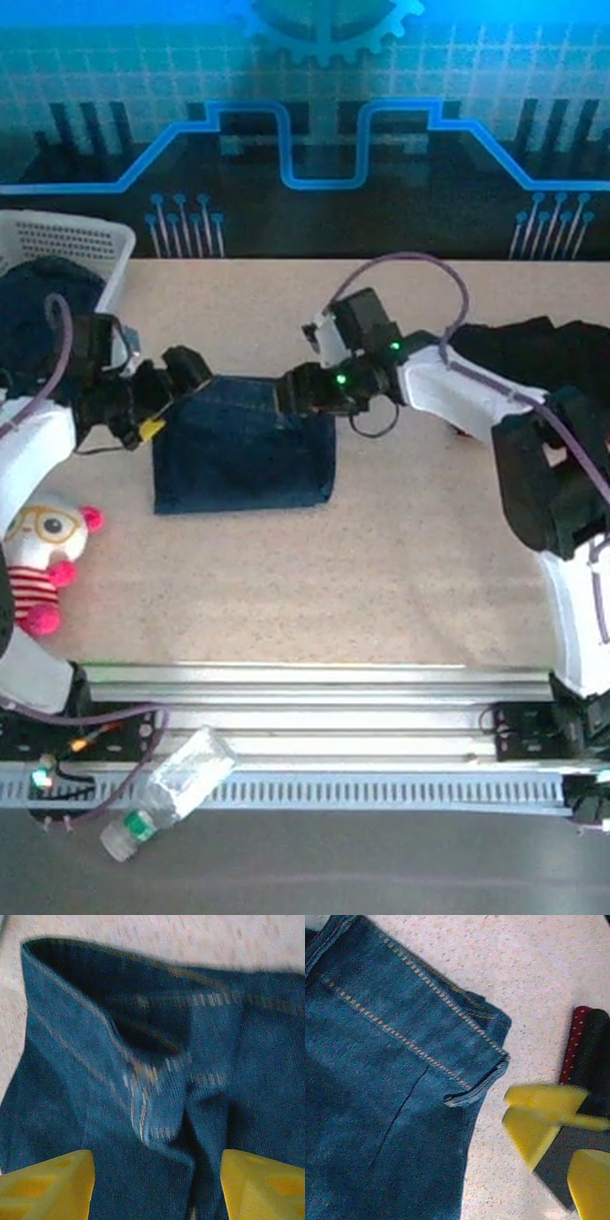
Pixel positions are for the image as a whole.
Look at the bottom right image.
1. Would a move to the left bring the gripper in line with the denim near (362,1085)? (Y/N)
Y
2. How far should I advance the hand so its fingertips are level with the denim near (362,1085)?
Roughly 0.096 meters.
